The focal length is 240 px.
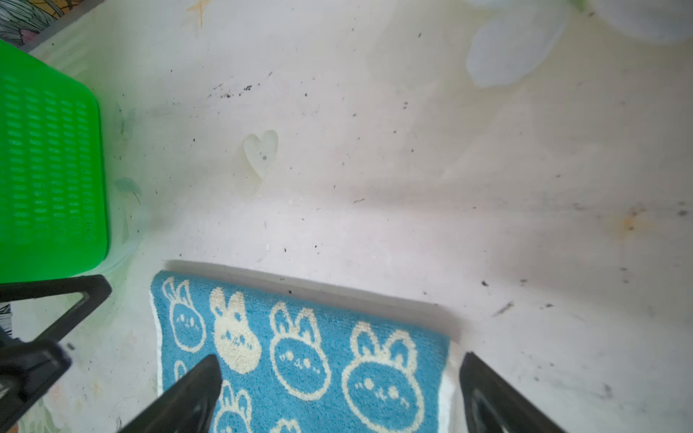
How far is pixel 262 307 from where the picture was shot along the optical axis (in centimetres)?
17.4

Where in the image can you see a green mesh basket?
[48,168]

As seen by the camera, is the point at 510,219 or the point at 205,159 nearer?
the point at 510,219

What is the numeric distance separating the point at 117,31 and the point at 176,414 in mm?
361

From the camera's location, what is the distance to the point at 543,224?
11.6cm

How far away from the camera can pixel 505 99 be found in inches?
4.70

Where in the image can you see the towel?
(300, 357)

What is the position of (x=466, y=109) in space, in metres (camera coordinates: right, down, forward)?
(0.066, -0.058, 0.127)

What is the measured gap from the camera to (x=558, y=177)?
0.369ft

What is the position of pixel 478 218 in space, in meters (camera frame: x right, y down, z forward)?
(0.072, -0.005, 0.127)

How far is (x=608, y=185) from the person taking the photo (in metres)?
0.106

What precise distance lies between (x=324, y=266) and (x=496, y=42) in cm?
14.9

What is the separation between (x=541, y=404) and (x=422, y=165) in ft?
0.417

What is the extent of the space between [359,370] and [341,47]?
19.1cm

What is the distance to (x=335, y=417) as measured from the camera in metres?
0.162

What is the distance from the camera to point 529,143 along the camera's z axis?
0.116 meters

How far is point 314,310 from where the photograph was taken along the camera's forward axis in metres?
0.161

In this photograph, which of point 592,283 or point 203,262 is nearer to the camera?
point 592,283

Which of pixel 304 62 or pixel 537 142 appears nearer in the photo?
pixel 537 142
